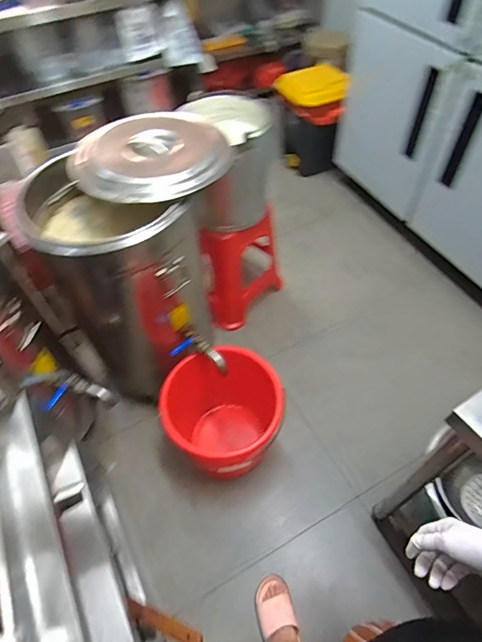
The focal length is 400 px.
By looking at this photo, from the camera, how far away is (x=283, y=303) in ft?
5.711

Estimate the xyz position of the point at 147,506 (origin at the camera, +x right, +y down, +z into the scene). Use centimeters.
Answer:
(-30.6, 60.6, 131.2)

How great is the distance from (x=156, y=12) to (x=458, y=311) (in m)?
2.096

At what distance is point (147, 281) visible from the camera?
1.076 m

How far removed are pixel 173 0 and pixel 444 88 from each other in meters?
1.599

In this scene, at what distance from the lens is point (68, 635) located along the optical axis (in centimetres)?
62.5

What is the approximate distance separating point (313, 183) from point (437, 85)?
2.734ft

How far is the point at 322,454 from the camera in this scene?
1.402m

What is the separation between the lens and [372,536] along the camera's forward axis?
47.00 inches

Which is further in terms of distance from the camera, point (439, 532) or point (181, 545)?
point (181, 545)

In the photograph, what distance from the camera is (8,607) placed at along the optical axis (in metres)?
0.610

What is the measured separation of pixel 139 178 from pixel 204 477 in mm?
946

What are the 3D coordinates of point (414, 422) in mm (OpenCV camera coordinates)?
(658, 386, 1521)

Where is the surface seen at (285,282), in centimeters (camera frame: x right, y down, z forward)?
(19.5, -16.7, 175.6)

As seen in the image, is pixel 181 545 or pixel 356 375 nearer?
pixel 181 545

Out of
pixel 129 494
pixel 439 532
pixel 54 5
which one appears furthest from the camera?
pixel 54 5

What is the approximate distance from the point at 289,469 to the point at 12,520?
0.871m

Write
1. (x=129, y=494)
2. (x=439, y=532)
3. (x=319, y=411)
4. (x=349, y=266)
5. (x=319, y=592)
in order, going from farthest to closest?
(x=349, y=266), (x=319, y=411), (x=129, y=494), (x=319, y=592), (x=439, y=532)

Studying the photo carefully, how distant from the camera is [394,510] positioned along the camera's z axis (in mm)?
1162

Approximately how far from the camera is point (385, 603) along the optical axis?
43.00 inches

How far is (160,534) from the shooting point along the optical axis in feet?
4.126

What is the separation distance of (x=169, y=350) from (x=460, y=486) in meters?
0.897

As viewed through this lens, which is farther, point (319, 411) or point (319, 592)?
point (319, 411)
